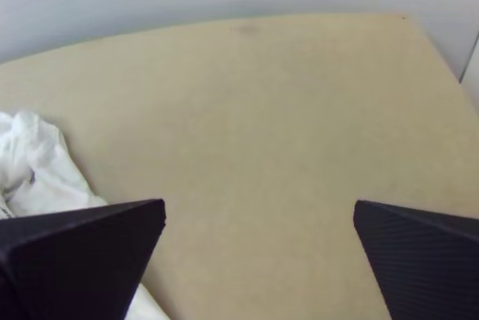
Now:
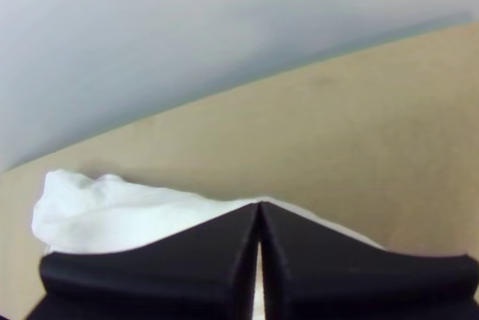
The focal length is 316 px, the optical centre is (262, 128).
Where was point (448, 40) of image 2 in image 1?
[361, 21]
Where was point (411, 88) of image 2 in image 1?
[318, 43]
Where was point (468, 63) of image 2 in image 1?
[375, 37]
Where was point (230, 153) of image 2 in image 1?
[154, 66]
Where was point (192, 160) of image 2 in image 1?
[121, 69]
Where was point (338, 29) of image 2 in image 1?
[270, 2]
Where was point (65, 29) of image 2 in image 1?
out of view
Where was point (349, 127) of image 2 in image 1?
[257, 59]
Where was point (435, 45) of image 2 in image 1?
[349, 22]
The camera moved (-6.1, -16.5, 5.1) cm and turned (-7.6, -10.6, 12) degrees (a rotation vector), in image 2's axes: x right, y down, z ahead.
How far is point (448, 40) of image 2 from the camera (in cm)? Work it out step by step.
Same point in image 1: (361, 21)
Lens distortion: too large to triangulate
Depth by eye ~ 39.9 cm
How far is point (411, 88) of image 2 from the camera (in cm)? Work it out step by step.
Same point in image 1: (318, 43)
Lens distortion: too large to triangulate
Depth by eye ~ 38.2 cm
